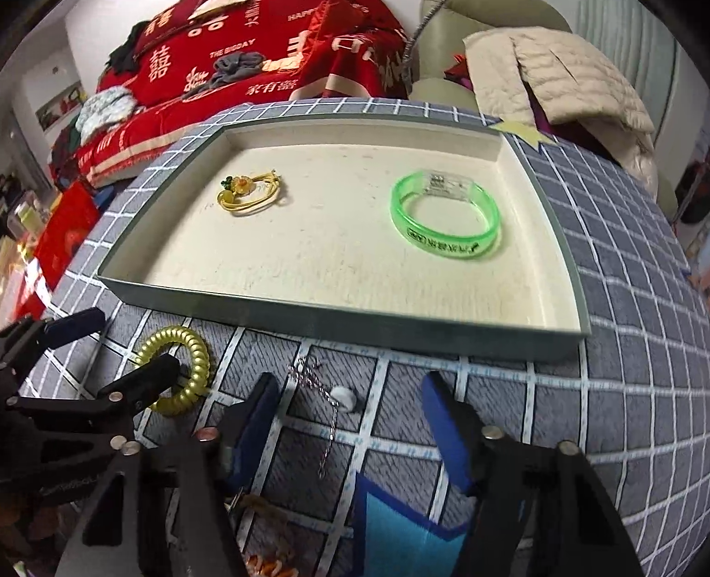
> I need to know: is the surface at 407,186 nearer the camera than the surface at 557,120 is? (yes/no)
yes
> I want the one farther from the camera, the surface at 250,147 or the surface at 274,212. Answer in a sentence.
In this photo, of the surface at 250,147 and the surface at 274,212, the more distant one is the surface at 250,147.
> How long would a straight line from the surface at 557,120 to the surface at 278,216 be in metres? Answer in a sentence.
The surface at 557,120 and the surface at 278,216 are 0.574 m apart.
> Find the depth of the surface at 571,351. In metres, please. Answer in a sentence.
The camera depth at the surface at 571,351 is 0.124 m.
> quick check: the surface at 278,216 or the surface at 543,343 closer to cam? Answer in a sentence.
Between the surface at 278,216 and the surface at 543,343, the one that comes first in depth is the surface at 543,343.
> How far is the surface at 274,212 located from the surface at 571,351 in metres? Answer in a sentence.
A straight line from the surface at 274,212 to the surface at 571,351 would be 0.214 m long.
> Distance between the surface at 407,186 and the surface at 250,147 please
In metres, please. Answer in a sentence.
The actual distance between the surface at 407,186 and the surface at 250,147 is close to 0.187 m.
